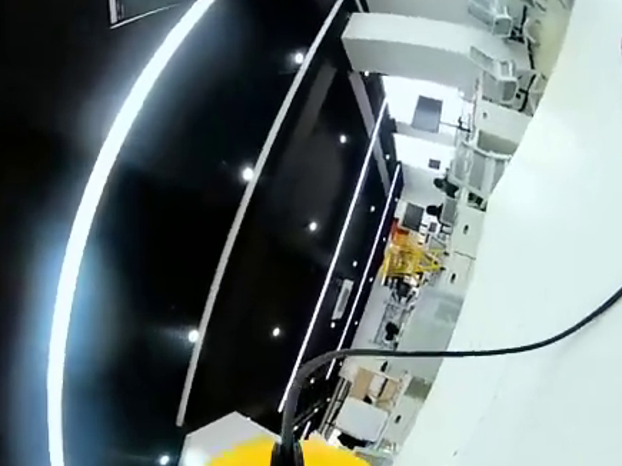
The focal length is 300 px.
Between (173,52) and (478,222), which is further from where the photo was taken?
(478,222)

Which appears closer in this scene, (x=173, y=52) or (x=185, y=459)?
(x=173, y=52)

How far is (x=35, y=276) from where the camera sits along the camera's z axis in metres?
1.384

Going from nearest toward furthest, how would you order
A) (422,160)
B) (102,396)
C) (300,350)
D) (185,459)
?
(102,396) → (185,459) → (300,350) → (422,160)

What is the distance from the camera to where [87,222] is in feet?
4.370

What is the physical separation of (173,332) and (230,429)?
4.423 ft

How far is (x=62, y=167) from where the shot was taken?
4.805 ft

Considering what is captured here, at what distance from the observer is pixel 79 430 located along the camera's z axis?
162.9 centimetres

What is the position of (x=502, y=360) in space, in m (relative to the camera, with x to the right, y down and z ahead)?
(0.303, 0.177, 0.368)

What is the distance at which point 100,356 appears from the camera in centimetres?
190.6

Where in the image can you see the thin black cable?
(591, 318)

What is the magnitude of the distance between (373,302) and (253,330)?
2.544 m

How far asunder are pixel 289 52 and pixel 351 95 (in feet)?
6.124

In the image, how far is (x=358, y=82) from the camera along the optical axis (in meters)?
4.885

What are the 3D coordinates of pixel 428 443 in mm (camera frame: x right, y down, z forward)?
(297, 481, 551)

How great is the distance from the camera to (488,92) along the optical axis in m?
2.448

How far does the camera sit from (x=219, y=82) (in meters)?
2.530

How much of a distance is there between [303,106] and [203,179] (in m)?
1.816
